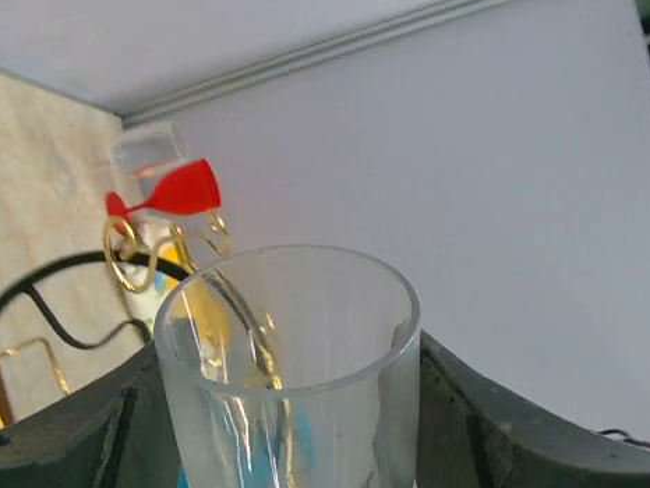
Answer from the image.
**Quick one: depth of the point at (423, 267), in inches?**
40.5in from the camera.

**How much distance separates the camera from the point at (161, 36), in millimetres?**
Depth: 779mm.

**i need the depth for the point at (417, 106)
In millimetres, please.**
I'd estimate 1016mm.

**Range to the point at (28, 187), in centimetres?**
Somewhere near 65.7cm.

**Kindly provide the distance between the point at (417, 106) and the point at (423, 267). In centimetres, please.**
Roughly 29.4cm in a straight line.

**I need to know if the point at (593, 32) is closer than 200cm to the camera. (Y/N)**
Y

